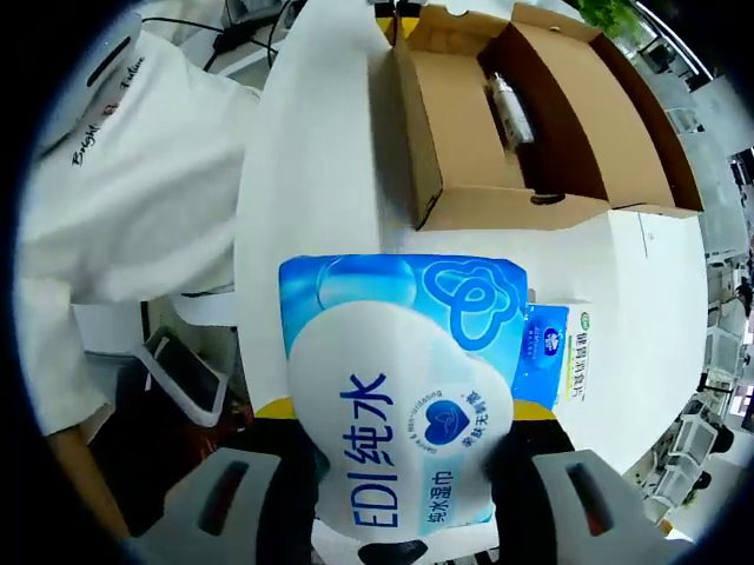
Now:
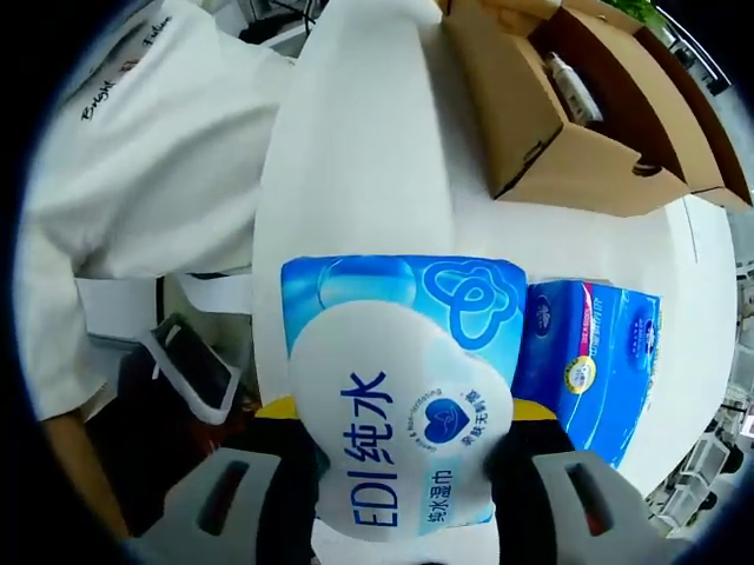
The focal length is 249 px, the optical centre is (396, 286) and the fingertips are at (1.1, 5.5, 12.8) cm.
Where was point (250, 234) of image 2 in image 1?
[230, 257]
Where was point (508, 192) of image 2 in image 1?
[424, 227]
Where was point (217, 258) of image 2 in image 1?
[202, 280]
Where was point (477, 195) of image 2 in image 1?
[405, 225]
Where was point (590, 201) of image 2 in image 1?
[507, 225]
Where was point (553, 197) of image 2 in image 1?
[467, 225]
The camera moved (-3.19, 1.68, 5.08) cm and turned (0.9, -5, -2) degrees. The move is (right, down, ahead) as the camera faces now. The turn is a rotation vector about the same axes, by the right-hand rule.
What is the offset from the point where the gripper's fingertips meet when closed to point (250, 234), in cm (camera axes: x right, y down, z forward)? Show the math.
Match in image 1: (230, 257)
Lens distortion: noticeable, but triangulation still works here
With the camera's turn undone = (230, 257) rotated by (-0.9, 5, 2) degrees = (261, 257)
Shift in y = 257 - 234 = 23 px
Pixels from centre = 257 - 286 = -29 px
Depth = (focal length * move down - pixels from centre * move ahead) / shift = (249 * 1.68 - (-29) * 5.08) / 23 = (418.32 - (-147.32)) / 23 = 565.64 / 23 = 24.6 cm
Right of the camera ≈ -16.9 cm
Down from the camera ≈ -5.9 cm
From the fingertips = (right, down, depth) - fingertips = (-16.9, -5.9, 24.6) - (1.1, 5.5, 12.8) = (-18.0, -11.4, 11.8) cm
Is that point where the fingertips would close? no
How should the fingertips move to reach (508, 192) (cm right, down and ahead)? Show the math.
Match in image 1: (424, 227)
Lens distortion: too large to triangulate
Estimated depth ≈ 14.3 cm
Right of the camera ≈ 7.3 cm
Down from the camera ≈ -6.2 cm
From the fingertips = (right, down, depth) - fingertips = (7.3, -6.2, 14.3) - (1.1, 5.5, 12.8) = (6.2, -11.7, 1.5) cm
Is that point where the fingertips would close? no
